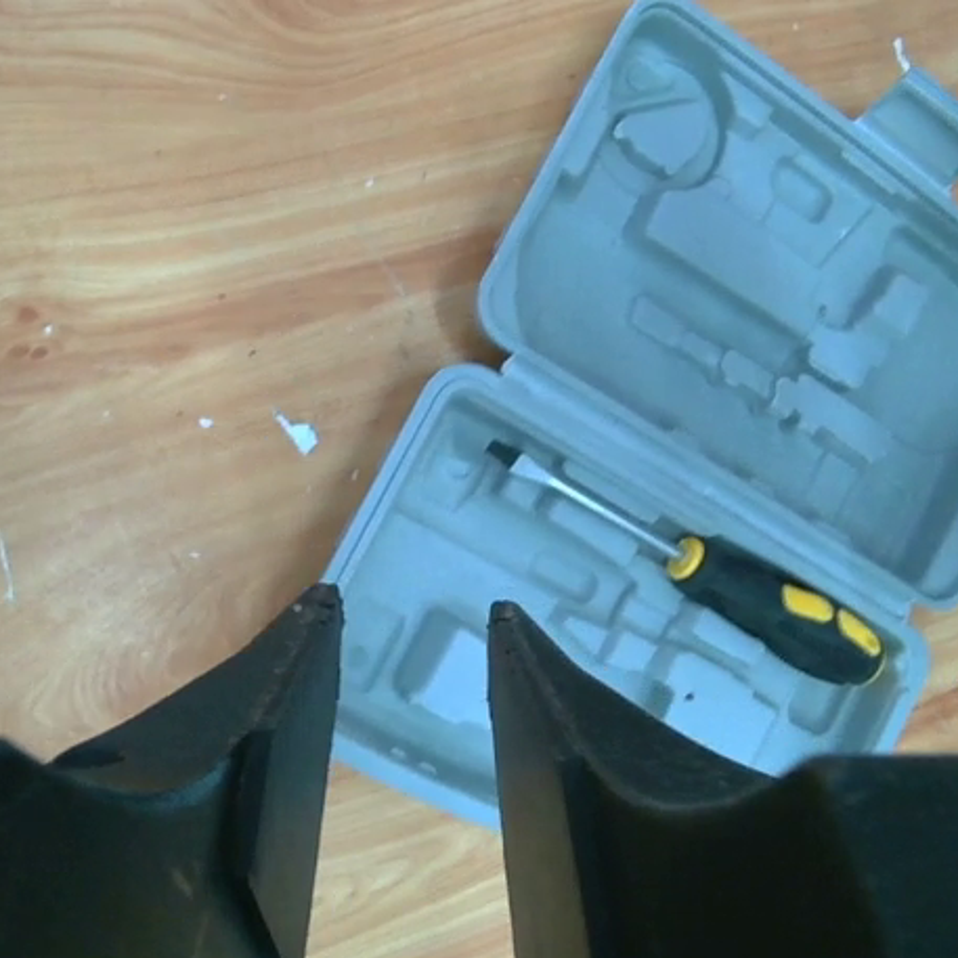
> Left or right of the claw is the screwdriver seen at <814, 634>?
Right.
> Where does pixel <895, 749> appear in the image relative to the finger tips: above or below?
Below.
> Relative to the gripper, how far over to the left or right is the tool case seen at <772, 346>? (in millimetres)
Right 117 millimeters.
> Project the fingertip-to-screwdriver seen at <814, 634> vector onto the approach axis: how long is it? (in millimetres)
59 millimeters.
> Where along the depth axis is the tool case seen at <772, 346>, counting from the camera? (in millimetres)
273 millimeters.
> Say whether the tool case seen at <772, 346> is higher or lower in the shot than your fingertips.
Higher.
